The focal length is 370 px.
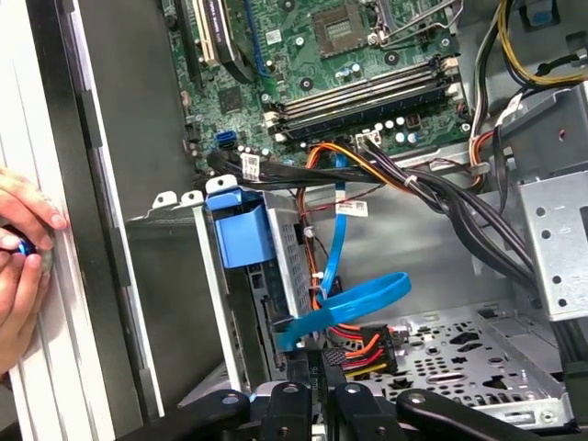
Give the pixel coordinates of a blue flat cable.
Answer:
[344, 303]

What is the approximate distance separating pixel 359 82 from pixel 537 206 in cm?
19.4

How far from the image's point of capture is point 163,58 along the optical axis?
1.098 ft

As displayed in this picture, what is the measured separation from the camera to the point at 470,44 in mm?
304

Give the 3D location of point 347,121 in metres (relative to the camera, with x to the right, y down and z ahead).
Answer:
(0.046, -0.084, 0.299)

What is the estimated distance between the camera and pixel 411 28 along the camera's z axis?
0.304 meters

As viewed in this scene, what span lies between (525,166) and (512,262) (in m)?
0.071

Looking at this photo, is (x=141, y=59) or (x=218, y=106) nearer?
(x=141, y=59)

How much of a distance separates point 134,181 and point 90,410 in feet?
1.004

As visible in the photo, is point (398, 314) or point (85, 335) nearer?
point (398, 314)

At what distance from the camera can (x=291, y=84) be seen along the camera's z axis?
328mm

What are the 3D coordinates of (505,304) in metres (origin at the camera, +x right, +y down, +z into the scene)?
(0.181, 0.068, 0.305)

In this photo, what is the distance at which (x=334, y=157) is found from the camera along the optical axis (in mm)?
305

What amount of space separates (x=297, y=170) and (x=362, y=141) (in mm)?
68

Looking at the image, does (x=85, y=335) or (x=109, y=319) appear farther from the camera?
(x=85, y=335)

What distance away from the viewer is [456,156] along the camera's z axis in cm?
30.6

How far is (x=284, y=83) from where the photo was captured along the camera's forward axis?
329 mm

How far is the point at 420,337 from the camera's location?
293 millimetres
